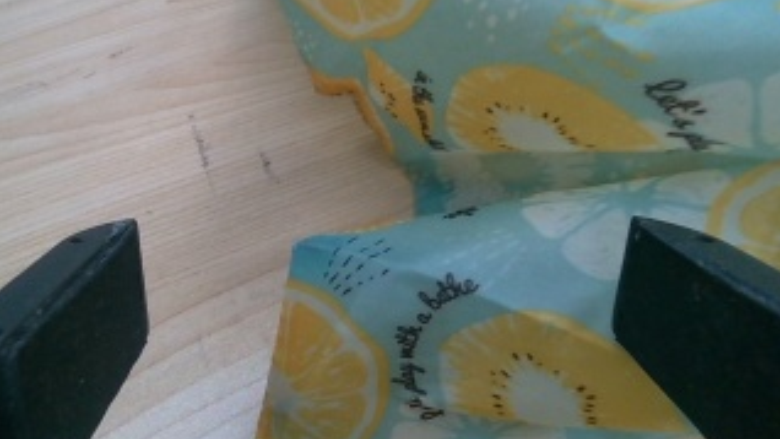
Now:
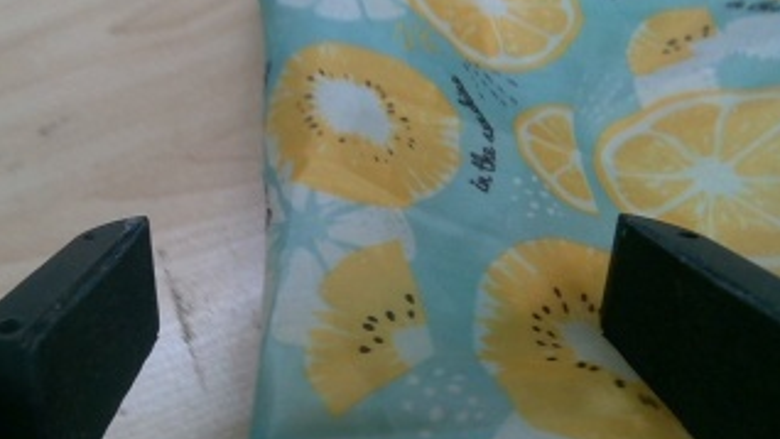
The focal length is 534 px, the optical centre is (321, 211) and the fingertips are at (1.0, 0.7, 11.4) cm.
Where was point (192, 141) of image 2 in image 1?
[219, 53]
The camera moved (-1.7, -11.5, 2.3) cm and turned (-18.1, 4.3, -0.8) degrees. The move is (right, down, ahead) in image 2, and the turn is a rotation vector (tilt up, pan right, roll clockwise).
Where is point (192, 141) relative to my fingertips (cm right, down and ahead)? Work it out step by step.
Same point in image 1: (219, 53)
Lens distortion: small
Without the rotation = (219, 53) rotated by (18.1, -4.3, 0.8) degrees = (160, -165)
Disparity in y = -165 − 141 = -306 px
Pixels from centre = -165 − 211 = -376 px
Depth = (focal length × move down − pixels from centre × move ahead) / disparity = (534 × (-11.5) − (-376) × 2.3) / (-306) = (-6141 − (-864.8)) / (-306) = -5276.2 / (-306) = 17.2 cm
Right of the camera = (x − centre x) × depth / focal length = (192 − 321) × 17.2 / 534 = -4.2 cm
Down from the camera = (y − centre y) × depth / focal length = (141 − 211) × 17.2 / 534 = -2.3 cm
From the fingertips = (right, down, depth) − fingertips = (-4.2, -2.3, 17.2) − (1.0, 0.7, 11.4) = (-5.2, -3.0, 5.8) cm
Between the fingers? no
